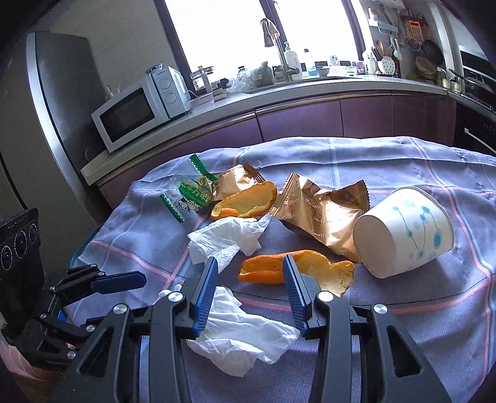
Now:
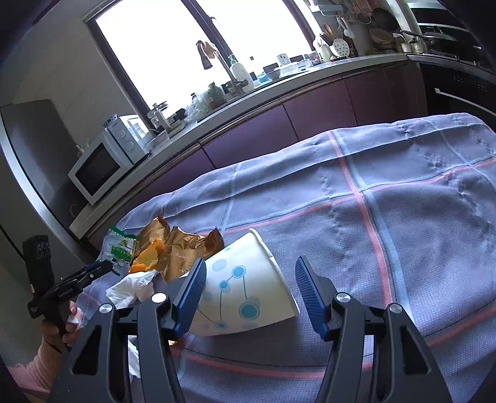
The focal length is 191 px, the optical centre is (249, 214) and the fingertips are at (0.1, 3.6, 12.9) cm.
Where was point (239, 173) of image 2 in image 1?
[337, 146]
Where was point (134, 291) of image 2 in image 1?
[242, 238]
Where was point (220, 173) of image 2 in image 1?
[311, 140]
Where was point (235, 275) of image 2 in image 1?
[425, 212]
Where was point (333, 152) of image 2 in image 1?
[418, 154]
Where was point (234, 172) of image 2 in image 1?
[329, 143]
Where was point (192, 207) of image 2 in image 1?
[285, 163]
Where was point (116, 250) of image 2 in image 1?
[186, 188]
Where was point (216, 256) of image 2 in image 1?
[393, 200]
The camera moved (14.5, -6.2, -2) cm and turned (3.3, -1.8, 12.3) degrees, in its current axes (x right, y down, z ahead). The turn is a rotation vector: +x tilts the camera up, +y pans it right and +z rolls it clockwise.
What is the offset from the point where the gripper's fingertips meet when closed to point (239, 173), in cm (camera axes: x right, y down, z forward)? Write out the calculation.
Match in image 1: (337, 146)
Lens distortion: too large to triangulate
Estimated depth ≈ 30.0 cm
Right of the camera = (x - centre x) * depth / focal length = (239 - 249) * 30.0 / 191 = -1.6 cm
Down from the camera = (y - centre y) * depth / focal length = (173 - 214) * 30.0 / 191 = -6.4 cm
Offset = (right, down, depth) - fingertips = (-1.6, -6.4, 30.0) - (0.1, 3.6, 12.9) = (-1.7, -10.0, 17.1) cm
Would closing now pinch that exact spot? no
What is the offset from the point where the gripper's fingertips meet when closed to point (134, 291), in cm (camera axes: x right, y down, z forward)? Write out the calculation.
Match in image 1: (242, 238)
Lens distortion: too large to triangulate
Estimated depth ≈ 19.0 cm
Right of the camera ≈ -14.2 cm
Down from the camera ≈ 9.5 cm
Offset = (right, down, depth) - fingertips = (-14.2, 9.5, 19.0) - (0.1, 3.6, 12.9) = (-14.3, 5.9, 6.1) cm
Would closing now pinch that exact spot? no
